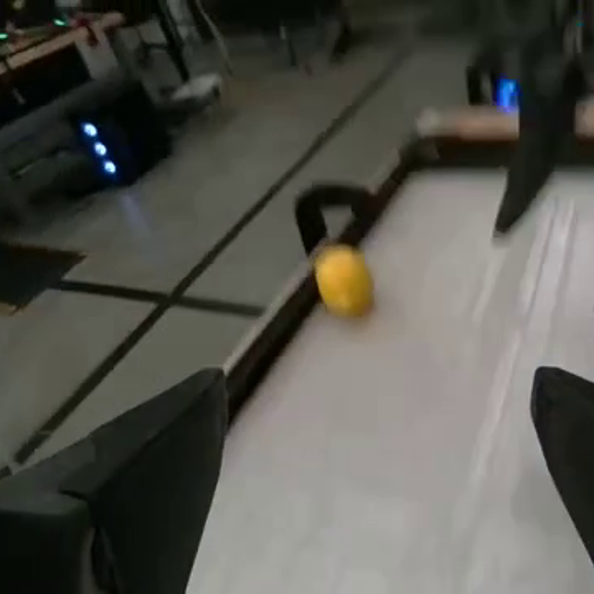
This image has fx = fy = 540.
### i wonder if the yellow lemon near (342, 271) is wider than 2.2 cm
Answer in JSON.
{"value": true}

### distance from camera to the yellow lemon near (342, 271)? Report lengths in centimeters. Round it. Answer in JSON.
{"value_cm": 47}

